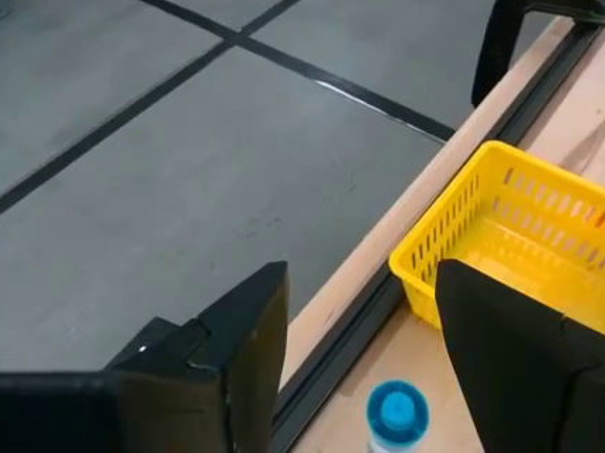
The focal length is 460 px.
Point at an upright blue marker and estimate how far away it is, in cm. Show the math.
Location: (397, 411)
Edges: (366, 416), (429, 416)
Span in the image = 429 - 366 = 63 px
Actual span: about 1.9 cm
Distance from the camera = focal length * actual span / span in the image = 460 * 1.9 / 63 = 13.9 cm
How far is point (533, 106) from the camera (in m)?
0.351
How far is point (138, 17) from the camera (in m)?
2.162
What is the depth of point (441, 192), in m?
0.320
